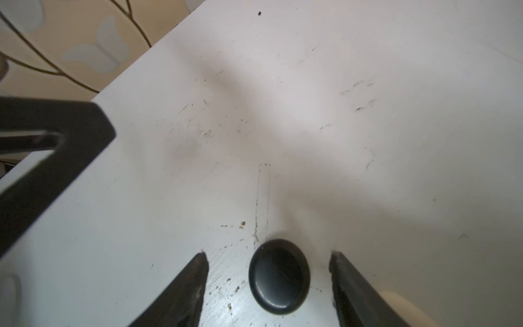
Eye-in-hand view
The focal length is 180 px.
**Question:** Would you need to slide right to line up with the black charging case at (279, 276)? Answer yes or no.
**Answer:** yes

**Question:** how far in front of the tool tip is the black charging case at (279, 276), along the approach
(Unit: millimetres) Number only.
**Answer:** 26

